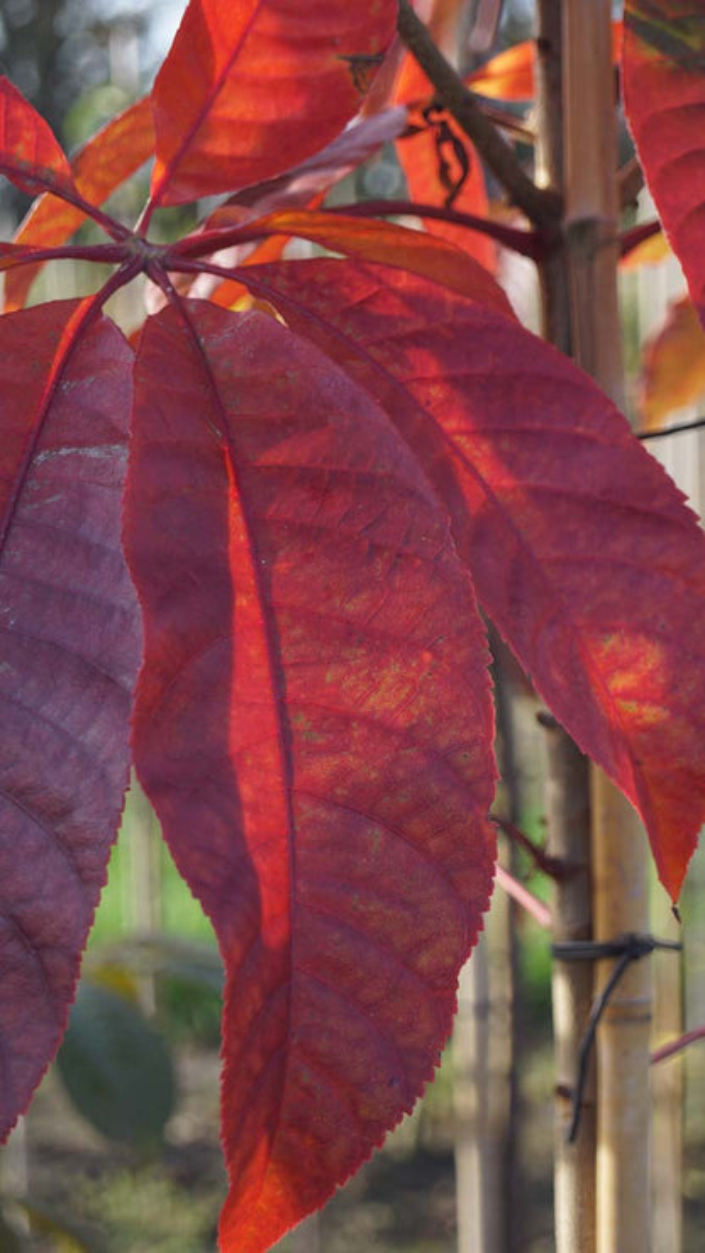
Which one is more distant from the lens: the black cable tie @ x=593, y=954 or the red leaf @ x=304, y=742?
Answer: It's the black cable tie.
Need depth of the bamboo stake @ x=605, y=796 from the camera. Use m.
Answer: Its depth is about 0.380m.
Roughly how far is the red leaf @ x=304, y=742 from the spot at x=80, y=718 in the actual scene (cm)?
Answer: 3.4cm or so.
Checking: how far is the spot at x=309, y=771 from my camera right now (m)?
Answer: Somewhere near 0.299m.
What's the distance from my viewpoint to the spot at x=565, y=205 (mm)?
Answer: Close to 385mm.
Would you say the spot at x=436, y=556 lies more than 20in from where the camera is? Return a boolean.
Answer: false
